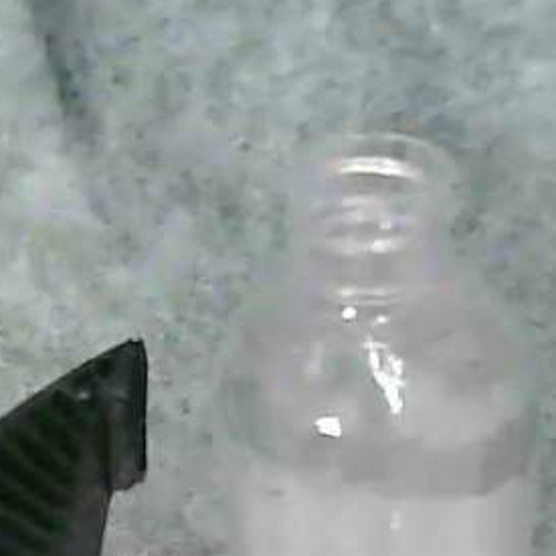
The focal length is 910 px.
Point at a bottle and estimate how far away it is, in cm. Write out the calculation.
Position in the image: (377, 411)
Edges: (221, 423), (534, 423)
Apparent span = 534 - 221 = 313 px
True span: about 4.8 cm
Distance = focal length * true span / apparent span = 910 * 4.8 / 313 = 14.0 cm
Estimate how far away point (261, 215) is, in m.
0.13
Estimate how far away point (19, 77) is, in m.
0.13
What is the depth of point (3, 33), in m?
0.12
